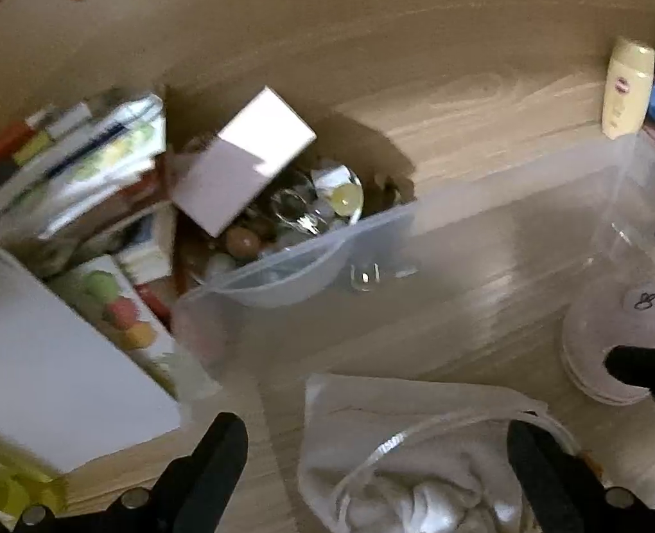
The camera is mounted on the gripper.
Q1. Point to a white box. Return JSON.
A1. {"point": [244, 161]}

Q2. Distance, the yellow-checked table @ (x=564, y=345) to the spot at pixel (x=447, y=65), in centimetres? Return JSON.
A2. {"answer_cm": null}

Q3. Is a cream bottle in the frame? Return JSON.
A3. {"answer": true}

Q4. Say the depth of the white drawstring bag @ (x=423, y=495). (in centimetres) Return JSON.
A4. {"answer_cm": 10.7}

